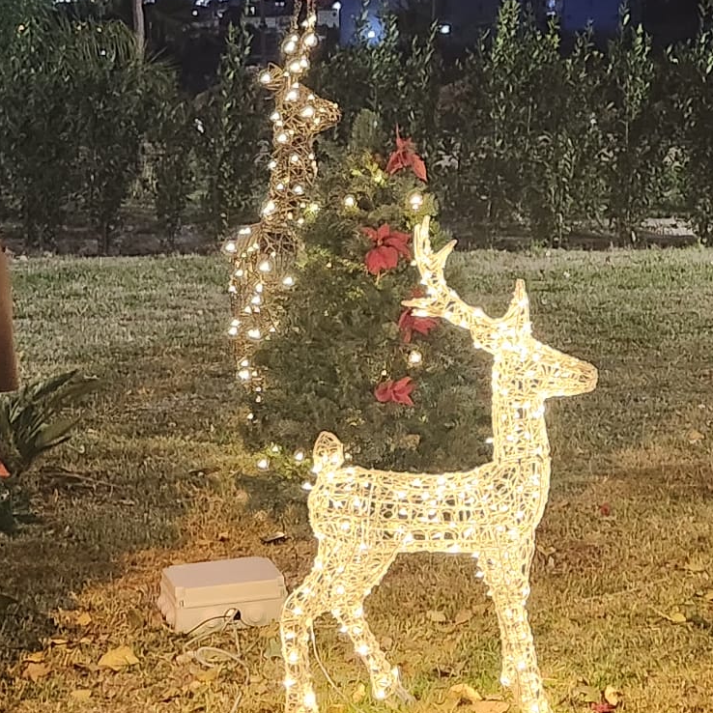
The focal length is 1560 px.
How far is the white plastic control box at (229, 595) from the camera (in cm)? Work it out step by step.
Edges: (156, 601), (286, 587)
Physical size ≈ 38.8 cm
Apparent size = √((286 - 156)² + (601 - 587)²) = 131 px
Depth = focal length · physical size / apparent size = 1560 · 38.8 / 131 = 462.0 cm
